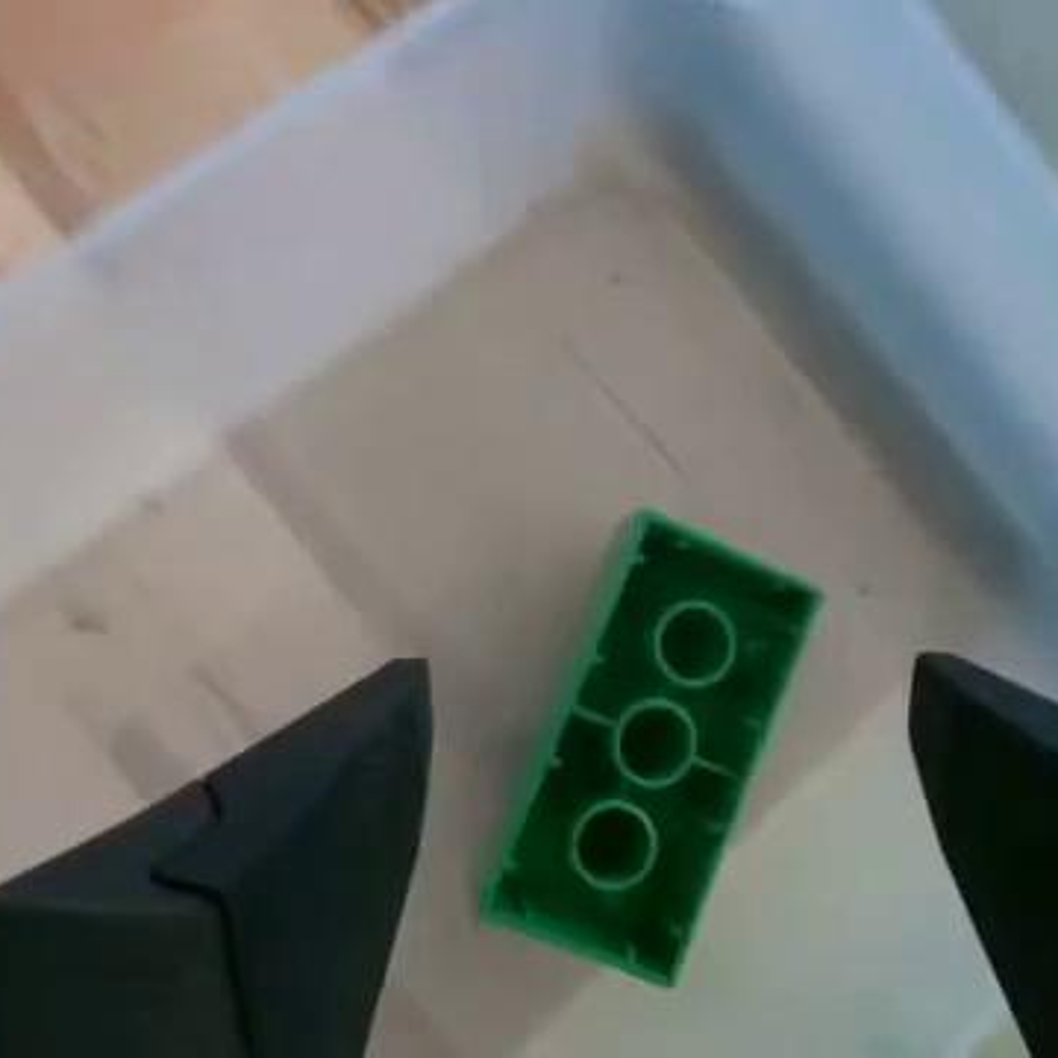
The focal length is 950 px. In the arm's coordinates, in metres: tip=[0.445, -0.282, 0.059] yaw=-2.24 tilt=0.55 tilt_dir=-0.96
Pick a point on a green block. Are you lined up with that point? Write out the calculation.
Green block: at (653, 747)
Spot straight below the gripper: (615, 691)
Offset right in the picture ≈ 0.006 m
Offset up in the picture ≈ -0.009 m
Picture right, in the arm's axes = (cos(yaw), sin(yaw)) = (cos(-2.24), sin(-2.24)) = (-0.620, -0.784)
Picture up, in the arm's axes = (-sin(yaw), cos(yaw)) = (0.784, -0.620)
Move = offset right * picture right + offset up * picture up = 0.006 * (-0.620, -0.784) + (-0.009) * (0.784, -0.620) = (-0.011, 0.001) m
Goal = tip + move = (0.445, -0.282) + (-0.011, 0.001) = (0.434, -0.281) m
Distance to move = sqrt((-0.011)^2 + 0.001^2) = 0.011 m
Lined up (within 0.02 m)? 0.011 < 0.02, so yes
